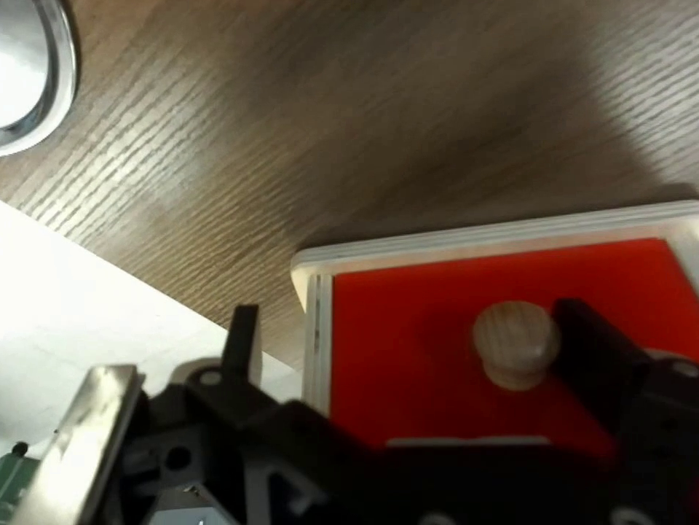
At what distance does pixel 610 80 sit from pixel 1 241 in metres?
1.407

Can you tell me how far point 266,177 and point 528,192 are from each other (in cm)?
9.2

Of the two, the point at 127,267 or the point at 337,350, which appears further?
the point at 127,267

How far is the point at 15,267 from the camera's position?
1.308 meters

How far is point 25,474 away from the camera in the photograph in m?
2.153

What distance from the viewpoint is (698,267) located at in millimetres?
176

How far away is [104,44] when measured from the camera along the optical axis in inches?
6.04

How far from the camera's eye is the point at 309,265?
0.209m

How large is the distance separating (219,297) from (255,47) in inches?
4.98

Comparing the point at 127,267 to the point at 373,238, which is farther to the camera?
the point at 127,267

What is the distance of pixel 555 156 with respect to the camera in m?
0.178

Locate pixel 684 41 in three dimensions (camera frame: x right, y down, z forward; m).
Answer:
(0.089, -0.059, 0.148)

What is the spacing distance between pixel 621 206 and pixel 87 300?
57.60 inches

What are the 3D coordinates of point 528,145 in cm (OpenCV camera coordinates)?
(5.7, -3.8, 17.5)

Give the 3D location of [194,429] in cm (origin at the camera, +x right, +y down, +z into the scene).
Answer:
(-3.2, 3.4, 10.9)

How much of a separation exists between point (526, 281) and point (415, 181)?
5.1 centimetres

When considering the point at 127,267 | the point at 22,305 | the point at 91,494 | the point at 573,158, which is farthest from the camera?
the point at 22,305

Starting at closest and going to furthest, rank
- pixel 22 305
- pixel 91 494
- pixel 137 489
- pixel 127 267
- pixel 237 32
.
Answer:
pixel 91 494
pixel 137 489
pixel 237 32
pixel 127 267
pixel 22 305

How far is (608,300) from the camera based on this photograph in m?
0.176

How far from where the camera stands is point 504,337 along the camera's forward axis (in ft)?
0.521

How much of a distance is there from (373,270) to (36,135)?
0.417 feet

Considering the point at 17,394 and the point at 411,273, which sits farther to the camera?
the point at 17,394

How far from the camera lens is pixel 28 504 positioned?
0.255ft
